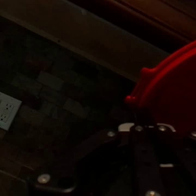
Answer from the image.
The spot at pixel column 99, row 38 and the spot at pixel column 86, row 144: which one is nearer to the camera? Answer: The spot at pixel column 86, row 144
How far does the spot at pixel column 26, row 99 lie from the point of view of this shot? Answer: Around 0.730 meters
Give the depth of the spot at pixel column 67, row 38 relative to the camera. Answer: Around 0.710 meters
